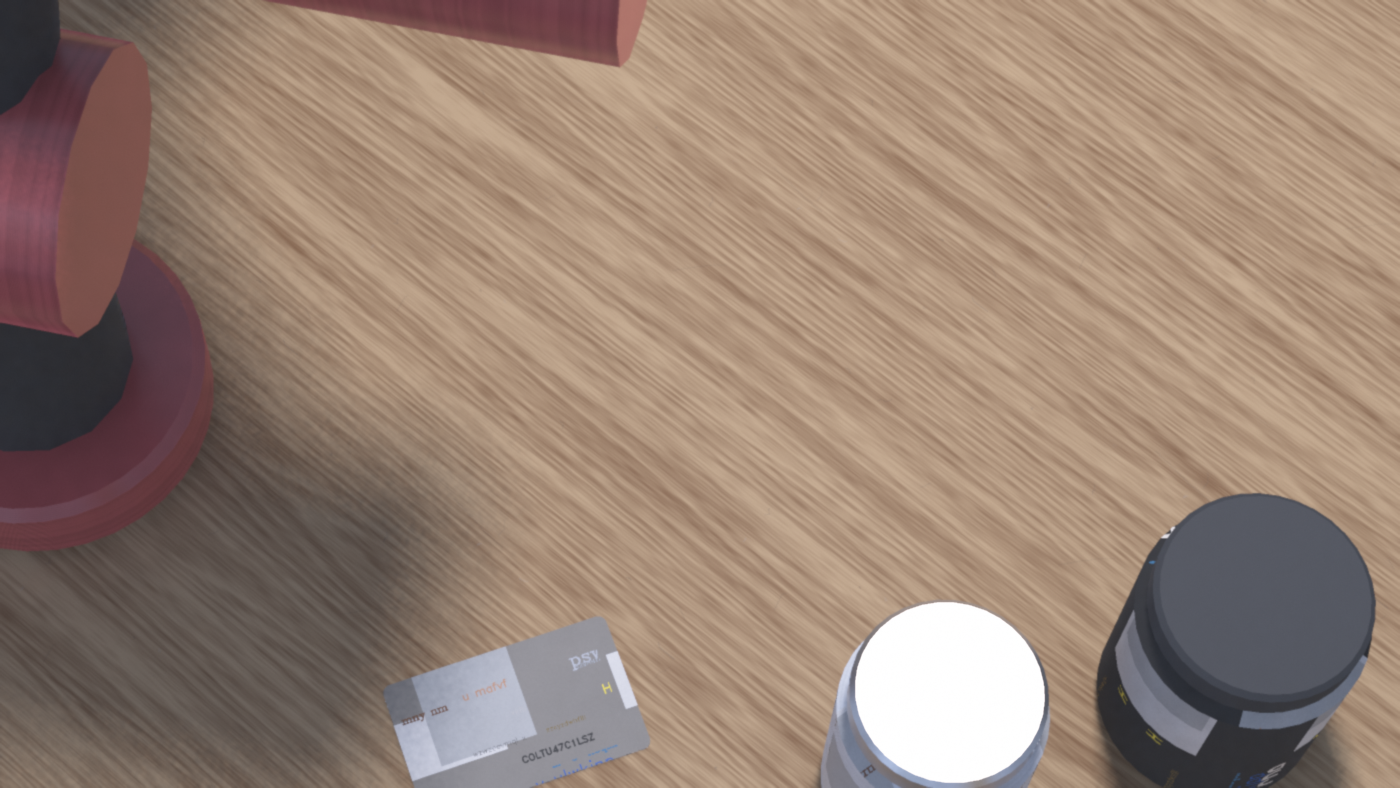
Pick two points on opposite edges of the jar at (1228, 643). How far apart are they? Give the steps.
True span ~ 7.9 cm
Edge pixels: (1130, 594), (1342, 700)
Span in the image = sqrt((1342 - 1130)**2 + (700 - 594)**2) = 237 px
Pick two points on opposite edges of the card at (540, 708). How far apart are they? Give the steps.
True span ~ 8.5 cm
Edge pixels: (404, 754), (627, 680)
Span in the image = sqrt((627 - 404)**2 + (754 - 680)**2) = 235 px
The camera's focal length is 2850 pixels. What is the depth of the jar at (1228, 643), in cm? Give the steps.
Distance = focal length * true span / span in the image = 2850 * 7.9 / 237 = 95.0 cm
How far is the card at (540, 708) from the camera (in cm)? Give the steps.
Distance = focal length * true span / span in the image = 2850 * 8.5 / 235 = 103.1 cm
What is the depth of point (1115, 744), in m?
1.035
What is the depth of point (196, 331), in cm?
106.4
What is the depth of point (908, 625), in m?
0.953
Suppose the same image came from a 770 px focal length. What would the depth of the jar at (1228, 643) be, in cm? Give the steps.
Distance = focal length * true span / span in the image = 770 * 7.9 / 237 = 25.7 cm
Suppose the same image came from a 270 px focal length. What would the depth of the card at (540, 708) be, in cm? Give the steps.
Distance = focal length * true span / span in the image = 270 * 8.5 / 235 = 9.8 cm
